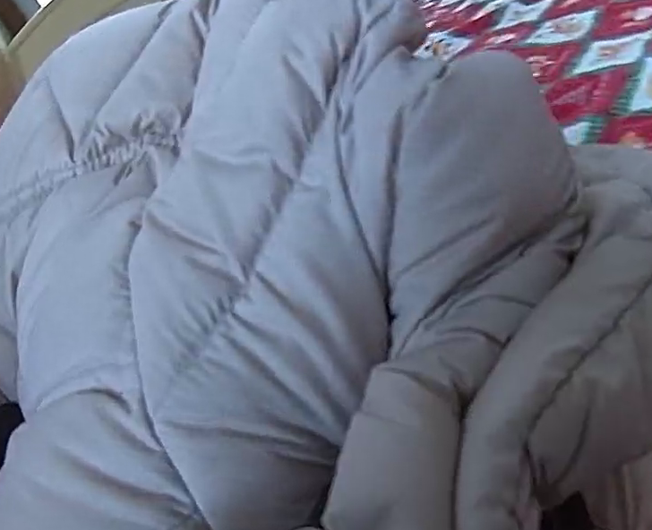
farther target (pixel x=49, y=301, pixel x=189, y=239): pixel x=49, y=301
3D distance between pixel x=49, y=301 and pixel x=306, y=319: 8.3 centimeters
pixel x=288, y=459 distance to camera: 9.7 centimeters
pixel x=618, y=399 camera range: 7.4 centimeters
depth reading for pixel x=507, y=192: 9.8 centimeters
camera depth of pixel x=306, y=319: 10.2 centimeters
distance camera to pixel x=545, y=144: 10.2 centimeters
